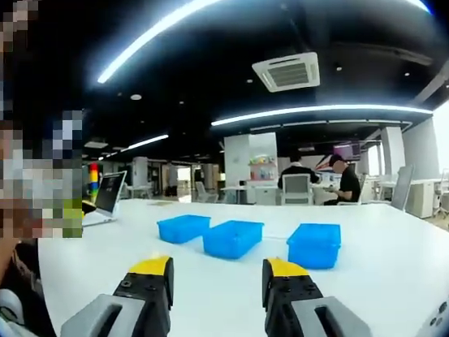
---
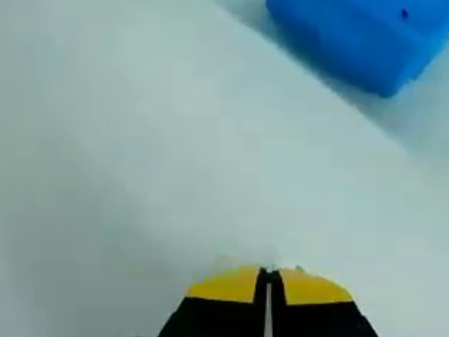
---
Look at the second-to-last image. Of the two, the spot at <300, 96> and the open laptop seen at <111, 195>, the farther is the spot at <300, 96>.
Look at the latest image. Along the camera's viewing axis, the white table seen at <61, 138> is 17.7 cm out.
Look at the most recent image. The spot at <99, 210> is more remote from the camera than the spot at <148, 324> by 2.3 cm.
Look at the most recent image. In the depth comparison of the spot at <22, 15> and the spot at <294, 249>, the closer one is the spot at <294, 249>.
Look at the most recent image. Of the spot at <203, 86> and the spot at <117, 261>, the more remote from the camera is the spot at <203, 86>.
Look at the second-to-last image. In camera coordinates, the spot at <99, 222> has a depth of 62.9 cm.
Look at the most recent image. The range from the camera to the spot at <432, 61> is 16.3 cm.
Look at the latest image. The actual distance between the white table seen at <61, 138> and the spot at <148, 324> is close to 12.4 cm.
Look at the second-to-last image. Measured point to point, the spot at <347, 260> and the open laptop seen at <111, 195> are 103.3 cm apart.
